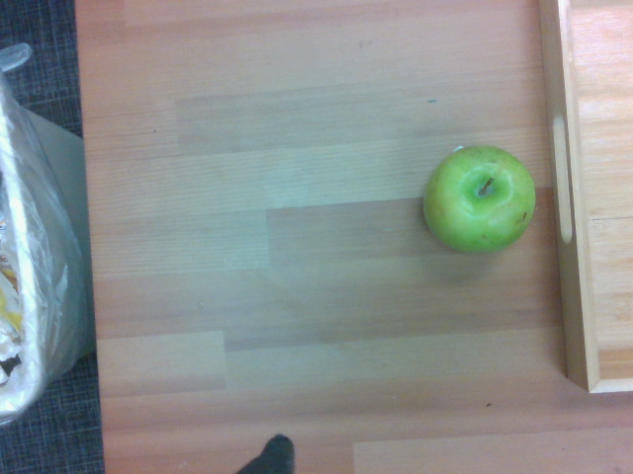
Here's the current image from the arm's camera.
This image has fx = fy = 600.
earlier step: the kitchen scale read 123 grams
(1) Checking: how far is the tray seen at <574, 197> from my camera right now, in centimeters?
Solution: Its depth is about 35.8 centimetres.
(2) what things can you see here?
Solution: a green apple, a wooden tray, a wooden table, a lined trash bin
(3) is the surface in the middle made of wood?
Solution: yes, it looks like wood
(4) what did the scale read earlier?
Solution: 123 grams
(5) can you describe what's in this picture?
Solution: a green apple sits on a wooden table beside a light wooden tray, with a plastic-lined bin on the left and a dark gripper tip at the bottom.
